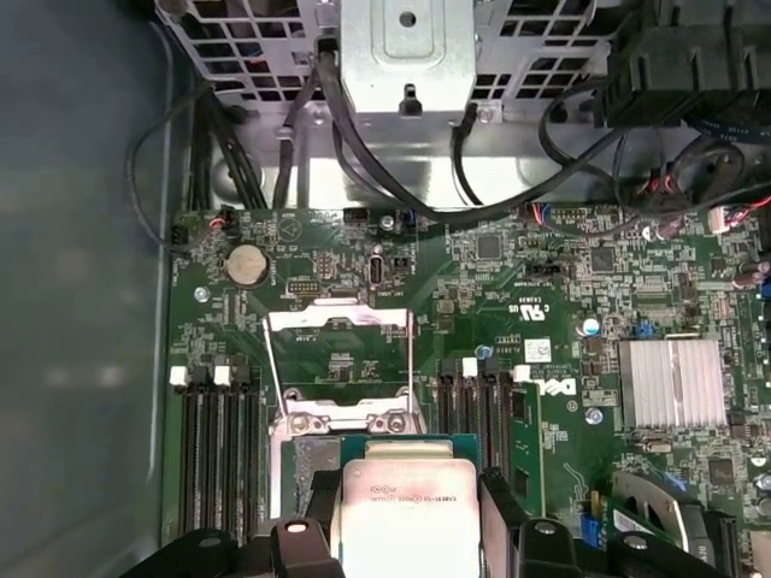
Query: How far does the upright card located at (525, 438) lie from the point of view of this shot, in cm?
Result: 21.1 cm.
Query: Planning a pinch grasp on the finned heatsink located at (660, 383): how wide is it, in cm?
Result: 4.7 cm.
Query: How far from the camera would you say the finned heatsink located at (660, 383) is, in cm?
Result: 22.6 cm.
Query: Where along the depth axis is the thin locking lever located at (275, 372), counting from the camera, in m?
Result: 0.229 m.
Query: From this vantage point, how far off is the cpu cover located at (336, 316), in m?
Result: 0.238 m.
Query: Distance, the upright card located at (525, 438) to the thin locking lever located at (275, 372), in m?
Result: 0.119 m.
